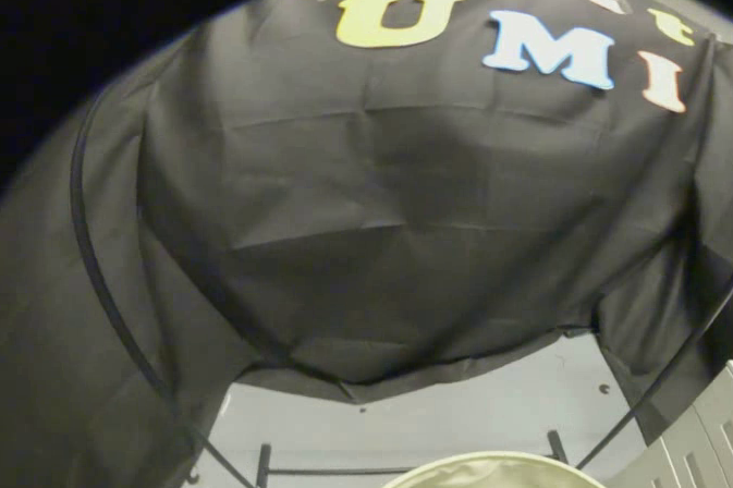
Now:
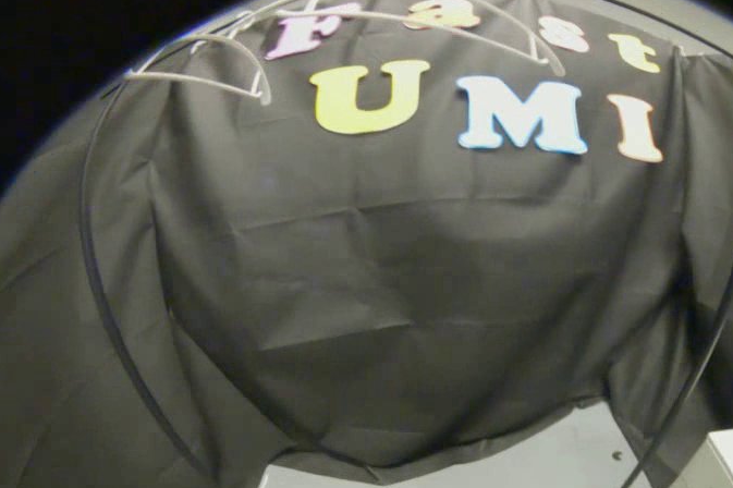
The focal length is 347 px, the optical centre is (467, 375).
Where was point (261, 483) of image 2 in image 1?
[224, 404]
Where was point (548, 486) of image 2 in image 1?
[534, 413]
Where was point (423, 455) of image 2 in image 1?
[402, 373]
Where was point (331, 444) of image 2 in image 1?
[303, 358]
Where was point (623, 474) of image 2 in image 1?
[617, 408]
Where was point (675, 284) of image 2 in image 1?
[678, 227]
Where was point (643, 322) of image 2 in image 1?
[640, 258]
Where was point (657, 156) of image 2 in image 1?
[680, 107]
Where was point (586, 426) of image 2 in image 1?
[573, 356]
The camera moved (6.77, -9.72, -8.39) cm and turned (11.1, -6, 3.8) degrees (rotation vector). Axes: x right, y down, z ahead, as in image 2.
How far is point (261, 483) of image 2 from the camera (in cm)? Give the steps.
Match in image 1: (224, 404)
Lens distortion: too large to triangulate
Depth by eye ~ 106.5 cm
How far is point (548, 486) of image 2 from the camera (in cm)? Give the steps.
Match in image 1: (534, 413)
Lens distortion: too large to triangulate
Depth by eye ~ 111.5 cm
